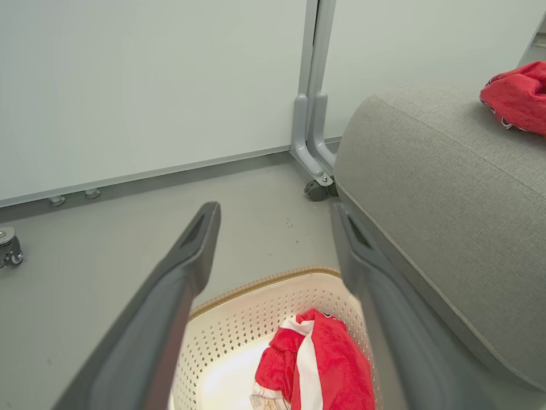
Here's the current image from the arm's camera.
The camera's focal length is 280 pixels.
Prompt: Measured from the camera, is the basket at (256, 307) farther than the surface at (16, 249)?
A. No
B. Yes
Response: A

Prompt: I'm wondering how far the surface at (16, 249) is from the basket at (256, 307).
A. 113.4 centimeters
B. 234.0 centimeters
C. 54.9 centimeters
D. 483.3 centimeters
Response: C

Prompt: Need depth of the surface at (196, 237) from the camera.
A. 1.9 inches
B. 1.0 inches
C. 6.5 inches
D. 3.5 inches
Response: D

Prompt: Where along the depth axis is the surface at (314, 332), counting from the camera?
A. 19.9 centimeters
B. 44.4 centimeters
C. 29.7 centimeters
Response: B

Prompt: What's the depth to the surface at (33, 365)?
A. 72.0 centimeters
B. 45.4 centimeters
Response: B

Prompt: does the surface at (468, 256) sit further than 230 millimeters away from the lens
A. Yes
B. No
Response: A

